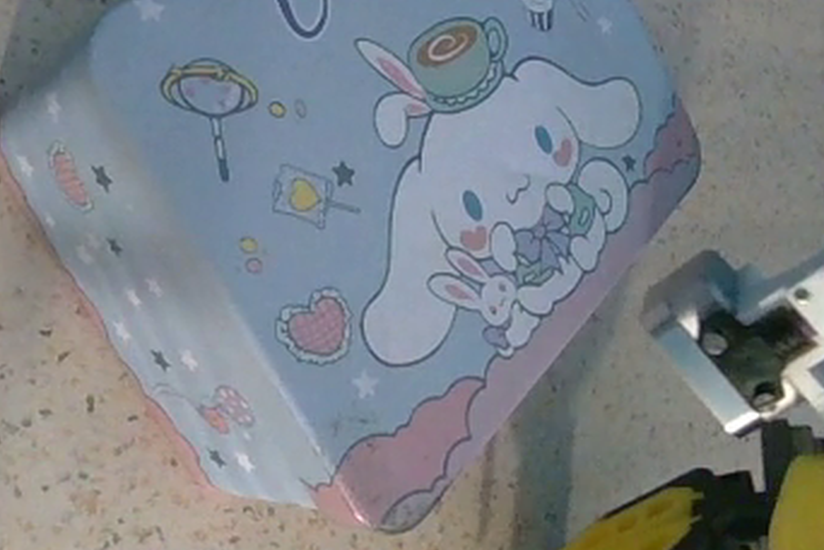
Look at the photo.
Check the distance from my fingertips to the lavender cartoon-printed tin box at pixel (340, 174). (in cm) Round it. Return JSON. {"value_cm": 12}
